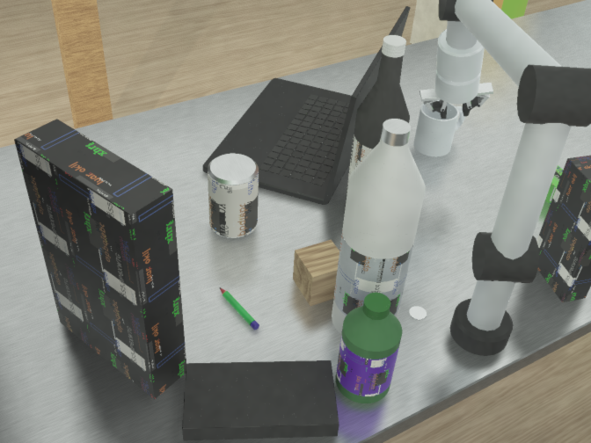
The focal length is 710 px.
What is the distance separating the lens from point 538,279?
1.04 m

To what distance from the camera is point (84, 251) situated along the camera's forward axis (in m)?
0.77

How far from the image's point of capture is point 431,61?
60.13 inches

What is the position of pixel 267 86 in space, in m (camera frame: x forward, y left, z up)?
(1.392, 0.054, 0.265)

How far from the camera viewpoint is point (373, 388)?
843 mm

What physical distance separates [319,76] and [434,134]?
331 mm

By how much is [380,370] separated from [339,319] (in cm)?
12.6

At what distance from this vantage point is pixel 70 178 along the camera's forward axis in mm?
702

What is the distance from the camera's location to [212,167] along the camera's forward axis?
1.02 metres

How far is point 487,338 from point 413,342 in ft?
0.31

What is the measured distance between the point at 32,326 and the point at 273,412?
346 mm

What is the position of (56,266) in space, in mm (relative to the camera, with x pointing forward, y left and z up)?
(842, 283, -54)

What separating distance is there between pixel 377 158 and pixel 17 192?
25.16 inches

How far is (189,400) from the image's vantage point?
82.4cm

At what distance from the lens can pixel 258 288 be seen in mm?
998

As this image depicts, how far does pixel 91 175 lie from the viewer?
0.70 metres

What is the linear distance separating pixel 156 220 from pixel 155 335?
0.522ft

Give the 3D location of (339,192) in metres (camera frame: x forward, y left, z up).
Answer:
(1.170, -0.073, 0.047)
